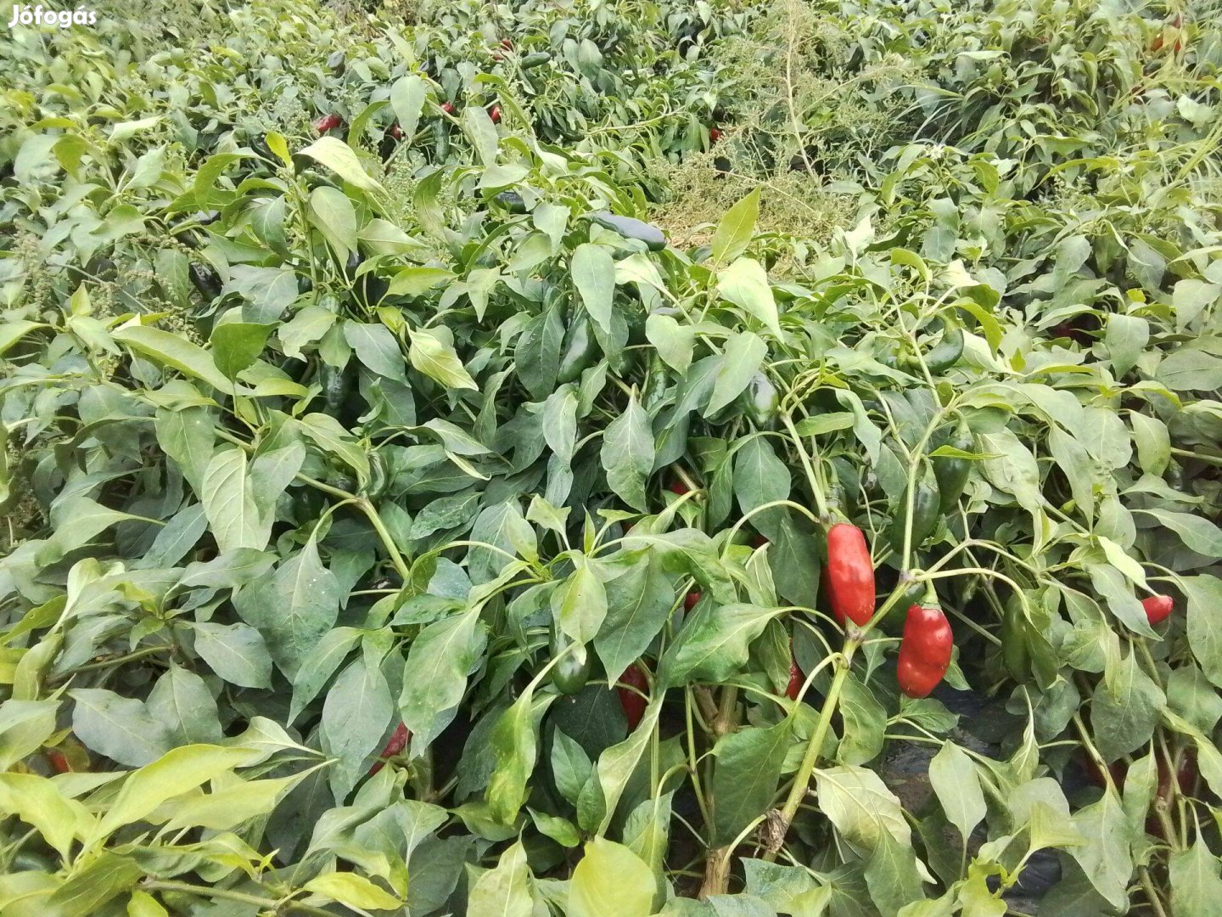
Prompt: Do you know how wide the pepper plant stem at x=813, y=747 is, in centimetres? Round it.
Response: approx. 1 cm

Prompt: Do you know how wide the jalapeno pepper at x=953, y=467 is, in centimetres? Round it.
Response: approx. 4 cm

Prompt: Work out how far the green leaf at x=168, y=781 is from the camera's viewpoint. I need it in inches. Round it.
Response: approx. 21 in

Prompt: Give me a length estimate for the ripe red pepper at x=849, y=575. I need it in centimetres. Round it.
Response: approx. 9 cm

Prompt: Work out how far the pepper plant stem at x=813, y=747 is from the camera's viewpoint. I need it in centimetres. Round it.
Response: approx. 68 cm

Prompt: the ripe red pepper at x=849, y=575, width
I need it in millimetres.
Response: approx. 42 mm

